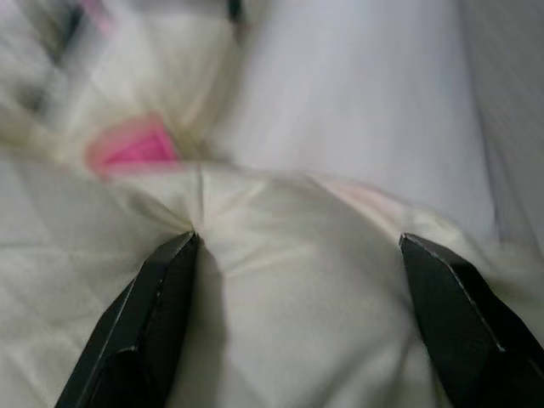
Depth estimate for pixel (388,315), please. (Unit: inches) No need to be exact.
4in
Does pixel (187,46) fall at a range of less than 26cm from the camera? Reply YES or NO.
YES
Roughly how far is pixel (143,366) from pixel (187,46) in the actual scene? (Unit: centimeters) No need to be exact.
18cm
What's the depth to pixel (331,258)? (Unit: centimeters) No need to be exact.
10cm
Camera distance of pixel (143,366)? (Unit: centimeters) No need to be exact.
7cm
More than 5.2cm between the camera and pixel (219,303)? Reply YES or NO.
YES
